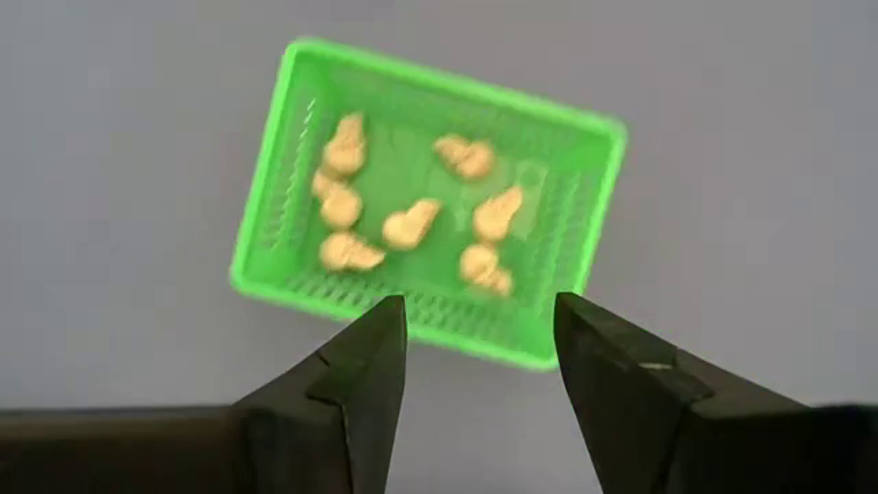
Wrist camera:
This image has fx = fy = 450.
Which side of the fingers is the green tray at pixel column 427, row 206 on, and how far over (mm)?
left by 14 mm
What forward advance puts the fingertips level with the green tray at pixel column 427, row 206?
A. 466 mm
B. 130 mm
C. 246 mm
B. 130 mm
